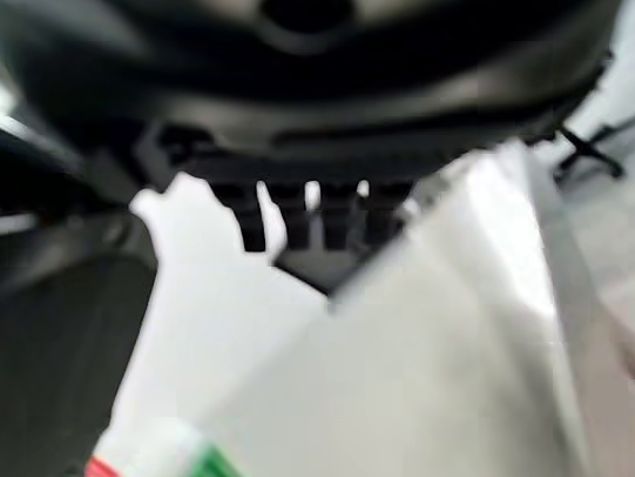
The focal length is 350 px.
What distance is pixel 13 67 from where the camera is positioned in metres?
0.055

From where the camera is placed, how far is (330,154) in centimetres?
7.0

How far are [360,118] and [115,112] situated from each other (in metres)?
0.041

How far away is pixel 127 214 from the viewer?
73 mm

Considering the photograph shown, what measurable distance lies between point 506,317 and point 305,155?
133 mm

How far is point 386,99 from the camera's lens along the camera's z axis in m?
0.060

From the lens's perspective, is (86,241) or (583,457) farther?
(583,457)

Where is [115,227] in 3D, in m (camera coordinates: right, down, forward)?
(-0.040, -0.002, 0.071)

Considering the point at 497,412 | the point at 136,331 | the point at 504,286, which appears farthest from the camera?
the point at 504,286

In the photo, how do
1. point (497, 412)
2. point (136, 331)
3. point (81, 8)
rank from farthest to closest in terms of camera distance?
point (497, 412), point (136, 331), point (81, 8)

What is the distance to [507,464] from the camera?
0.345 ft

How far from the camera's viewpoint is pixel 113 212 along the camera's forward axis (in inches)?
2.74

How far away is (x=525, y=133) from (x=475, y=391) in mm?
112

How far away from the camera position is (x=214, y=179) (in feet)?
0.261

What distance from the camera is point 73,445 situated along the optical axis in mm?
89

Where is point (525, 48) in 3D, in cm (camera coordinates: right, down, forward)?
(2.9, -2.6, 5.0)

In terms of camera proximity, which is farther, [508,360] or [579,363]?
[508,360]

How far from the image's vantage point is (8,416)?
7.2cm

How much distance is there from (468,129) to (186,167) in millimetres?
56

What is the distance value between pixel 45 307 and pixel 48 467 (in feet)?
0.186

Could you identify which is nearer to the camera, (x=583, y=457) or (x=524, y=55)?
(x=524, y=55)

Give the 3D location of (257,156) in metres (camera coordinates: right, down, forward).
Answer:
(-0.012, -0.016, 0.072)

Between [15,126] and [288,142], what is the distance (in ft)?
0.144
